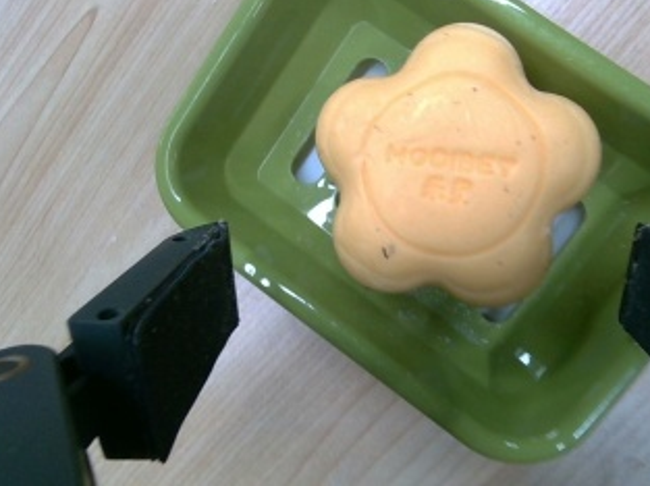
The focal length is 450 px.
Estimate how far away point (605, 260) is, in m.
0.122
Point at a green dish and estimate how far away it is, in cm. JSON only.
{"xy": [518, 379], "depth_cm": 12.3}
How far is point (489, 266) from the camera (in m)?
0.096
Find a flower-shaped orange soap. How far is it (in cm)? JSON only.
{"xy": [459, 152], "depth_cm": 9.4}
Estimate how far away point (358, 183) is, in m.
0.098
